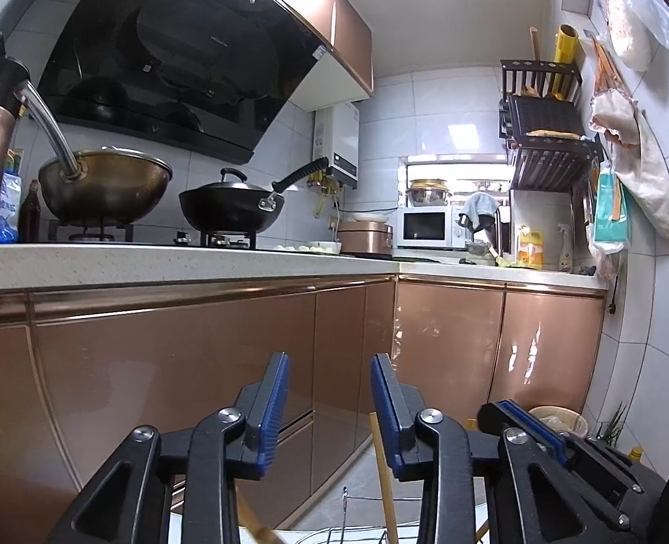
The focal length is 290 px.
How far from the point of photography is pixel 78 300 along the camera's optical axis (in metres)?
0.229

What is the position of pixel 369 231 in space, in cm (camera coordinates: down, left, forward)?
(-20.9, -18.1, 151.3)

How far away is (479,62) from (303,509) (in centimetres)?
241.1

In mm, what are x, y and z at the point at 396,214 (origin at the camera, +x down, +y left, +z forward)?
(-345, -374, 1702)

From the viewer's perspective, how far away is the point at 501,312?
0.957 metres

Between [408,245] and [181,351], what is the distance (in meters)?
1.485

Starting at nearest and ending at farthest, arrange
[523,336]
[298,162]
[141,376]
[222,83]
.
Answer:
[141,376], [222,83], [523,336], [298,162]

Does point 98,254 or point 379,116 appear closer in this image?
point 98,254

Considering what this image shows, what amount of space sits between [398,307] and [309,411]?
63.5 cm

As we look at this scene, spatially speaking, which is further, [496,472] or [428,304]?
[428,304]

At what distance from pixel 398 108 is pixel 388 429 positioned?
1.993 metres

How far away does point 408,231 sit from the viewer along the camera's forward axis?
1.666 metres

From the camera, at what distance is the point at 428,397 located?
1.096 m

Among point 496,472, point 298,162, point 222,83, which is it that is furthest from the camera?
point 298,162

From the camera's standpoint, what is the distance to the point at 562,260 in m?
1.167

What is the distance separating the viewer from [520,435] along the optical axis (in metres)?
0.062

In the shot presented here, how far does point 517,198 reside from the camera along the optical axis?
4.471ft

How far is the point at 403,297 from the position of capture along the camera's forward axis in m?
1.158

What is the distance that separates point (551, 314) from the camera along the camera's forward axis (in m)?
0.857

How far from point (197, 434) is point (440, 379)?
1.179 meters

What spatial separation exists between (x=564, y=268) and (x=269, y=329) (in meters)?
1.453

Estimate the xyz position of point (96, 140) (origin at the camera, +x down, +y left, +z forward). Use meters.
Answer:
(-0.400, 0.701, 0.583)

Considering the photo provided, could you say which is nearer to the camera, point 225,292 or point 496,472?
point 496,472
